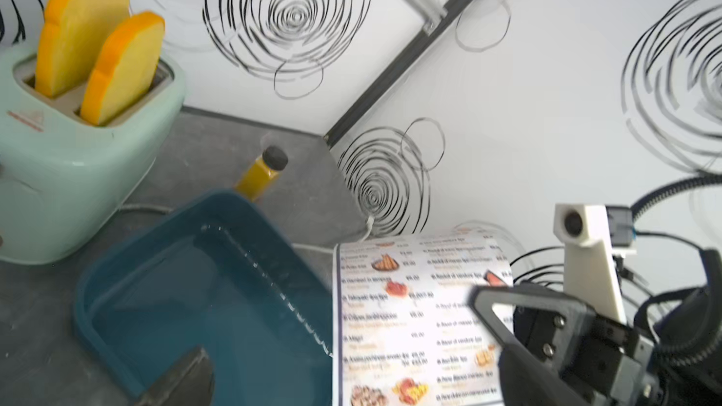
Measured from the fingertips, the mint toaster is 0.302 metres away.
